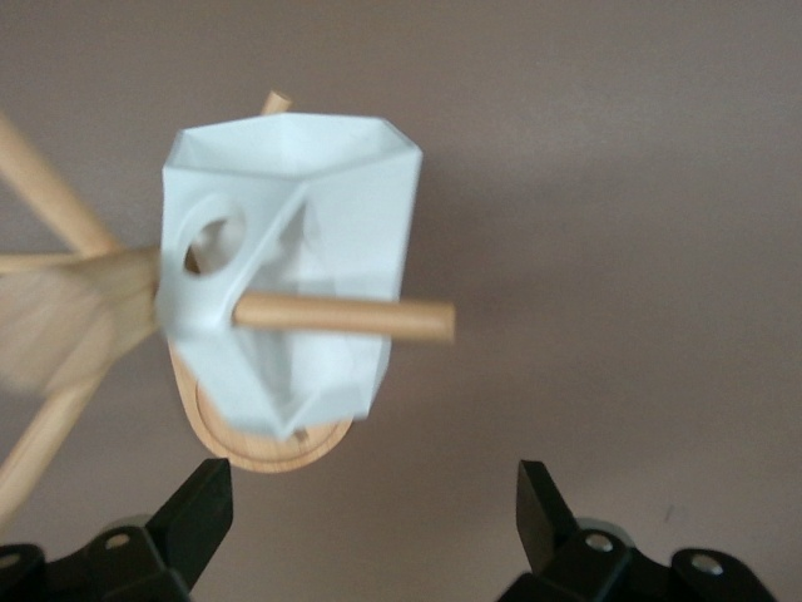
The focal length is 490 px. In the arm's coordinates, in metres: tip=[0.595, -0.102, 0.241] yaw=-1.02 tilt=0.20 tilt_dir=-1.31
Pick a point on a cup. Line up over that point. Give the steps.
Cup: pixel (295, 251)
Where the gripper would land: (337, 341)
Gap right in the picture ≈ -0.022 m
Gap up in the picture ≈ 0.081 m
Picture right, in the arm's axes = (cos(yaw), sin(yaw)) = (cos(-1.02), sin(-1.02)) = (0.523, -0.852)
Picture up, in the arm's axes = (-sin(yaw), cos(yaw)) = (0.852, 0.523)
Move = gap right × picture right + gap up × picture up = -0.022 × (0.523, -0.852) + 0.081 × (0.852, 0.523) = (0.058, 0.061) m
Goal = tip + move = (0.595, -0.102) + (0.058, 0.061) = (0.653, -0.041) m
Distance to move = √(0.058² + 0.061²) = 0.084 m
Lined up already (within 0.02 m)? 0.084 ≥ 0.02, so no
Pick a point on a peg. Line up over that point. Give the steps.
Peg: pixel (351, 316)
Where the gripper would land: (337, 341)
Gap right in the picture ≈ -0.009 m (measured in the arm's xy plane; from this camera angle, the point appears right of the landing spot)
Gap up in the picture ≈ 0.066 m
Picture right, in the arm's axes = (cos(yaw), sin(yaw)) = (cos(-1.02), sin(-1.02)) = (0.523, -0.852)
Picture up, in the arm's axes = (-sin(yaw), cos(yaw)) = (0.852, 0.523)
Move = gap right × picture right + gap up × picture up = -0.009 × (0.523, -0.852) + 0.066 × (0.852, 0.523) = (0.052, 0.042) m
Goal = tip + move = (0.595, -0.102) + (0.052, 0.042) = (0.647, -0.060) m
Distance to move = √(0.052² + 0.042²) = 0.067 m
Lined up already (within 0.02 m)? 0.067 ≥ 0.02, so no
